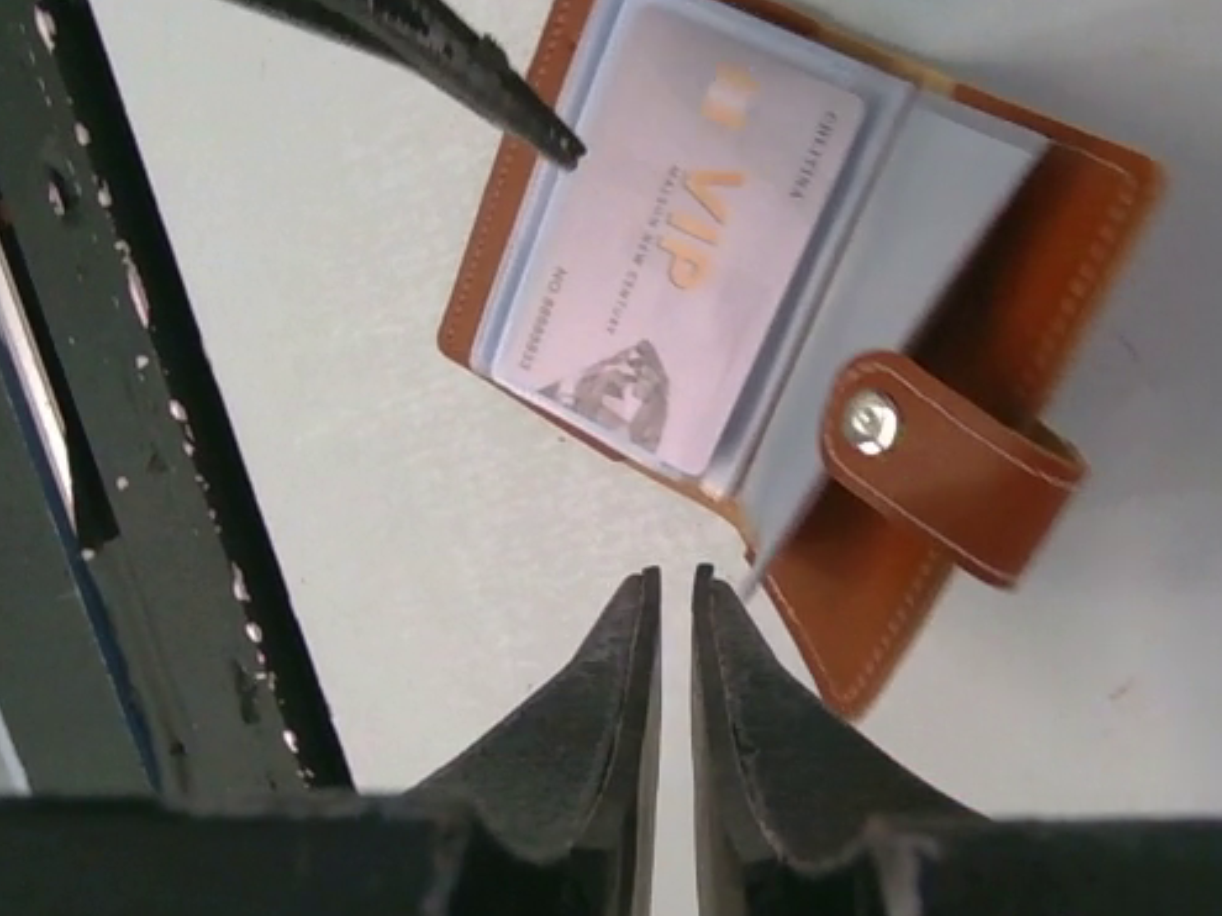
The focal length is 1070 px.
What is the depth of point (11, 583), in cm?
33.6
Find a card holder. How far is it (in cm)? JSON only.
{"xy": [949, 499], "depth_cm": 15.3}
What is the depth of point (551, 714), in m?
0.10
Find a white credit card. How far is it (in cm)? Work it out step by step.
Position in the image: (717, 129)
Edges: (587, 425), (750, 46)
Span in the image = sqrt((750 - 587)^2 + (425 - 46)^2) = 413 px
Physical span: about 8.7 cm
Distance from the camera = focal length * physical span / span in the image = 1070 * 8.7 / 413 = 22.5 cm
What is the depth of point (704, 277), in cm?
22.5
